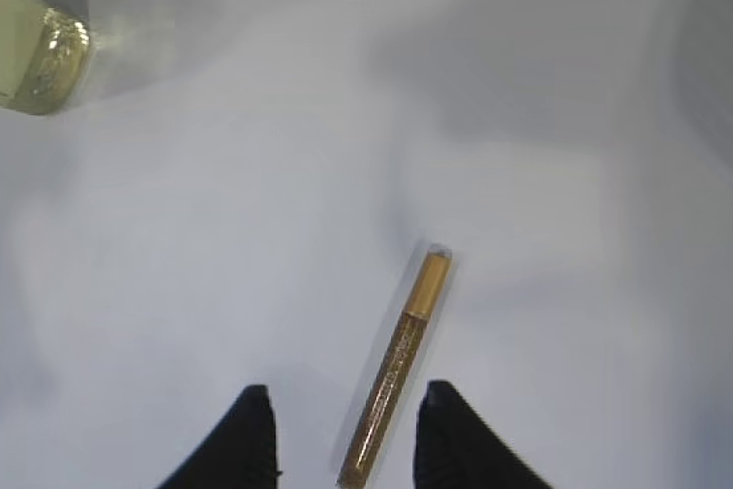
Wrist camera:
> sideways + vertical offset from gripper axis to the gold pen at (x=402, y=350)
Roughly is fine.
right: 3 centimeters, down: 10 centimeters
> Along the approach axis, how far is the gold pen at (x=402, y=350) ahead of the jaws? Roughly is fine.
18 centimeters
